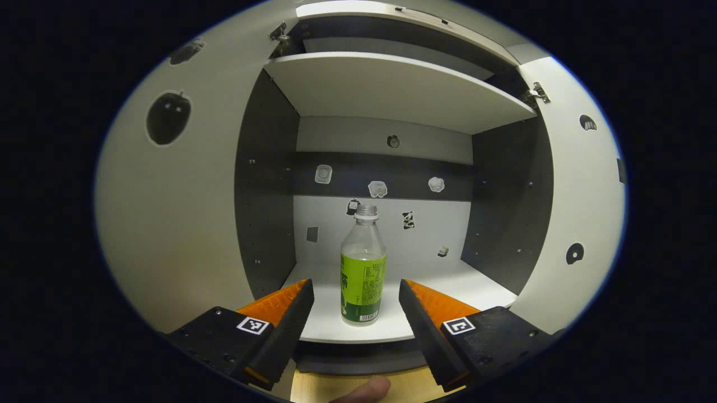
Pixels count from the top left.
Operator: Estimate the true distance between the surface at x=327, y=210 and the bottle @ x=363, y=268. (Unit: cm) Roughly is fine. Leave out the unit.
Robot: 24
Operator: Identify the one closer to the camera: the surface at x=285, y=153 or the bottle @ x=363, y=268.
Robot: bottle @ x=363, y=268
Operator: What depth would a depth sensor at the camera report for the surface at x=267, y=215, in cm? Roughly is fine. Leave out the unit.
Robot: 26
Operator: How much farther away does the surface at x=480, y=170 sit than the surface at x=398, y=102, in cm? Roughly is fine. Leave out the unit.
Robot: 10
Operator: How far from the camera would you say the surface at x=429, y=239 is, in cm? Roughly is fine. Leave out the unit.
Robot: 45
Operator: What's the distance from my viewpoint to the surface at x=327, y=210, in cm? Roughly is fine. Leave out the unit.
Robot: 42
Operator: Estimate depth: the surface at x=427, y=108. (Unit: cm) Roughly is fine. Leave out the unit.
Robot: 31
